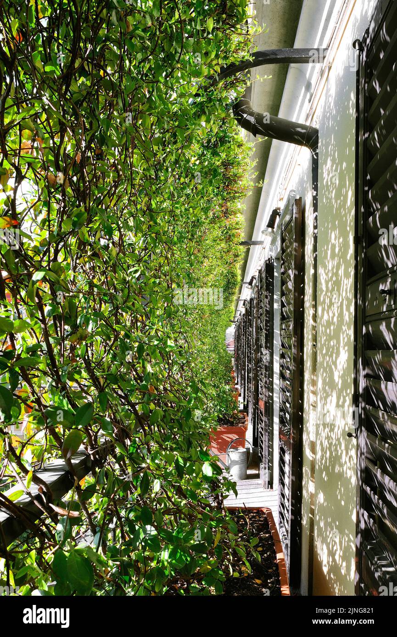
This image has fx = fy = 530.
(1) How wide does the curved drainpipe elbow at [275, 126] measure (m)?
Solution: ~0.11 meters
(2) In this picture, how far from the camera is the louvered shutter at [291, 390] (m)?
Solution: ~2.74 meters
(3) would the metal watering can be more than 0.09 meters across
(Y/N)
Solution: Y
(4) The curved drainpipe elbow at [275, 126] or the metal watering can, farther from camera?
Solution: the metal watering can
(5) Along its longest axis, how long is the louvered shutter at [291, 390] (m)?
Solution: ~2.01 meters
